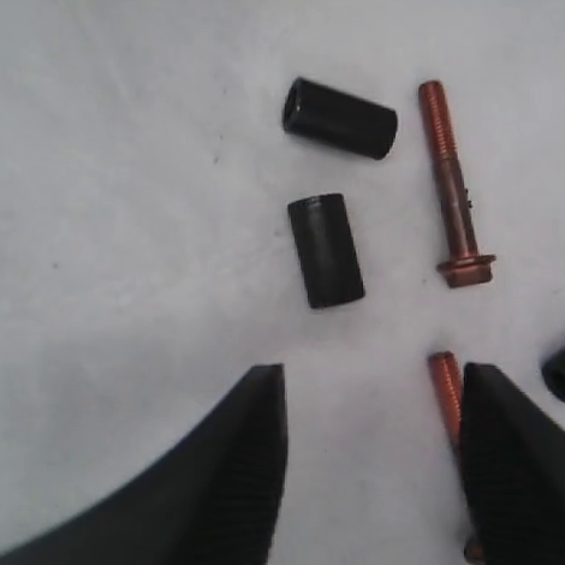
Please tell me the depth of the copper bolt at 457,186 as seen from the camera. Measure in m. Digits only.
0.194
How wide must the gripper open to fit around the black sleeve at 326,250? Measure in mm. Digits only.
17
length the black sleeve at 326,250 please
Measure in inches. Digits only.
1.3
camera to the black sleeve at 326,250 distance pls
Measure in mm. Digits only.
170
